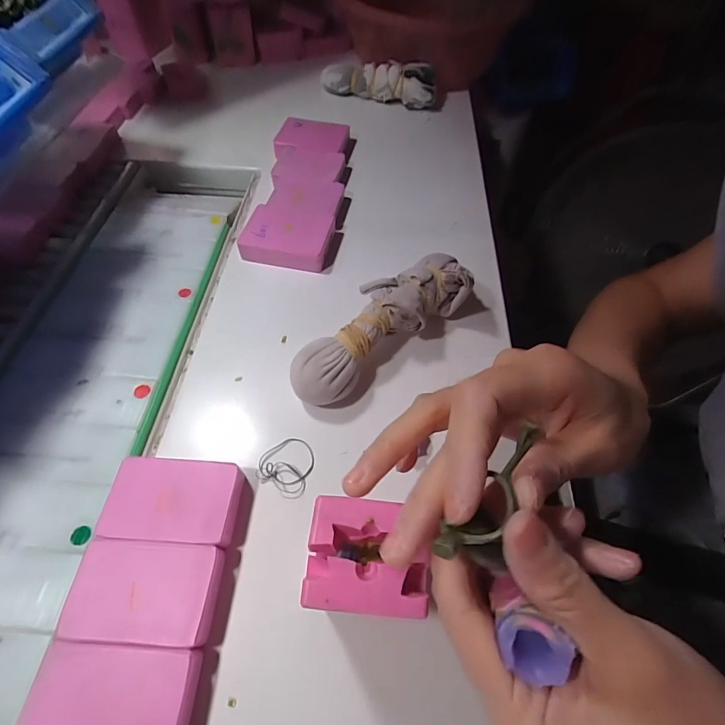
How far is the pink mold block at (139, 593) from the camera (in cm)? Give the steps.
Edges: (70, 588), (216, 599)
True size ≈ 7.9 cm
Apparent size = √((216 − 70)² + (599 − 588)²) = 146 px
Focal length ≈ 390 px
Depth = focal length × true size / apparent size = 390 × 7.9 / 146 = 21.1 cm
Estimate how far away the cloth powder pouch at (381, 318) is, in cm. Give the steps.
Edges: (292, 388), (457, 259)
True size ≈ 15.9 cm
Apparent size = √((457 − 292)² + (388 − 259)²) = 209 px
Depth = focal length × true size / apparent size = 390 × 15.9 / 209 = 29.7 cm
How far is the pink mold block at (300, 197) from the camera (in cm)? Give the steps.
Edges: (273, 189), (342, 200)
True size ≈ 7.1 cm
Apparent size = √((342 − 273)² + (200 − 189)²) = 70 px
Depth = focal length × true size / apparent size = 390 × 7.1 / 70 = 39.6 cm
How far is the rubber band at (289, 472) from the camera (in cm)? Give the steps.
Edges: (290, 437), (290, 498)
True size ≈ 4.0 cm
Apparent size = 498 − 437 = 61 px
Depth = focal length × true size / apparent size = 390 × 4.0 / 61 = 25.6 cm
